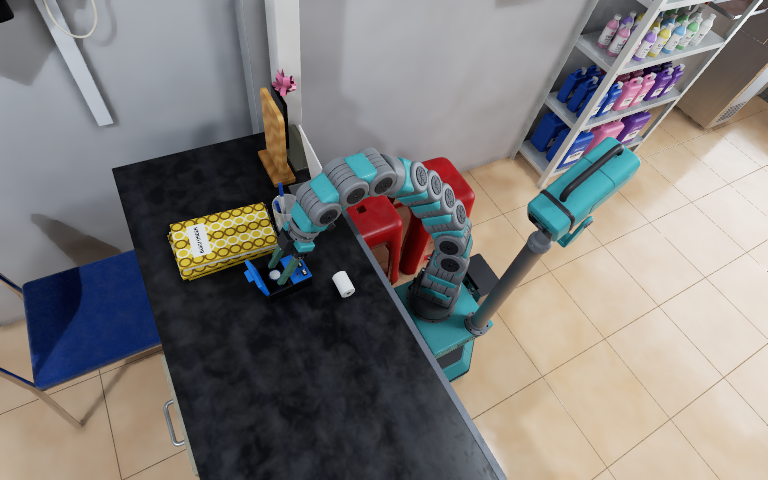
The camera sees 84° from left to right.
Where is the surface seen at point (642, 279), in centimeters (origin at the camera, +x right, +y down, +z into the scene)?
(141.5, 21.6, 235.5)

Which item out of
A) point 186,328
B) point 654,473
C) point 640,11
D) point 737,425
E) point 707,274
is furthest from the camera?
point 707,274

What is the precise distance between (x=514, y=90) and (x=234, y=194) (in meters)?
1.62

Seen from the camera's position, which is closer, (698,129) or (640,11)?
(640,11)

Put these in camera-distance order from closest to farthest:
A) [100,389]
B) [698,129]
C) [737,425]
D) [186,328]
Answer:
[186,328] < [100,389] < [737,425] < [698,129]

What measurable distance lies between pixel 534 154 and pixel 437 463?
7.040 ft

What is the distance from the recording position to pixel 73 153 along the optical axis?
133.6cm

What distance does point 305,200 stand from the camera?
2.948 feet

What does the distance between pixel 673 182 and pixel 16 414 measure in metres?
3.66

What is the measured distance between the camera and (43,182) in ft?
4.47

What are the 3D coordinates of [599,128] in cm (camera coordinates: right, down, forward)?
(126.2, -65.3, 252.0)

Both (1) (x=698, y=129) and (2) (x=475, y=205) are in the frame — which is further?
(1) (x=698, y=129)

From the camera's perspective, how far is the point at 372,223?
174.0 centimetres

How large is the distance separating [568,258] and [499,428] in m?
1.03

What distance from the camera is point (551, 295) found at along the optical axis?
2214 mm

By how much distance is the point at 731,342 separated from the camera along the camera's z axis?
7.231ft

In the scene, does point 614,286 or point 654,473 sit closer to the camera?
point 654,473

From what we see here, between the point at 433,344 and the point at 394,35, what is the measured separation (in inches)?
44.11

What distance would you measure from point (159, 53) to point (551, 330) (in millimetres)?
1958

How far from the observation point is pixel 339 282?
3.574 feet

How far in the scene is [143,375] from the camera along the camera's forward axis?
1.73m

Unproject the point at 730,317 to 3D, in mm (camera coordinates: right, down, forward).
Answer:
(1846, 413, 2292)

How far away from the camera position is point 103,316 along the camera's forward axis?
1372 mm
